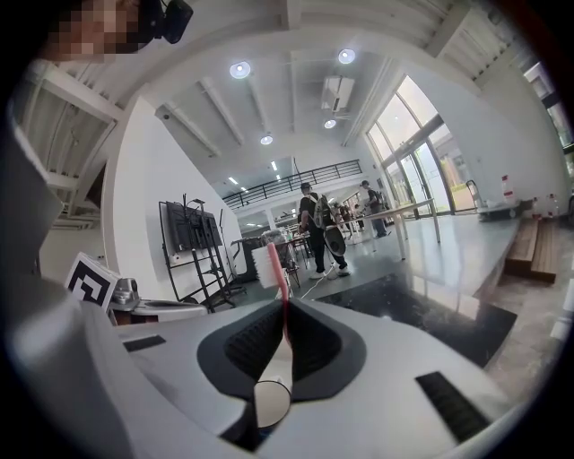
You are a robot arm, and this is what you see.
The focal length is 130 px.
1. What is the depth value of the spot at pixel column 355, row 116? Give it in centimetres.
365 cm
2. Nearer to camera: the spot at pixel column 231, row 282, or the spot at pixel column 229, row 171?
the spot at pixel column 231, row 282
3. How far off is the spot at pixel column 366, row 149 from whoever took this picture? Give it in centimetres.
435 cm
4. Could you check which is nearer to the camera, the spot at pixel column 391, row 197 or the spot at pixel column 375, row 261?
the spot at pixel column 375, row 261
5. what is distance of the spot at pixel column 223, row 167 to the camera
Give it in centimetres.
513 cm
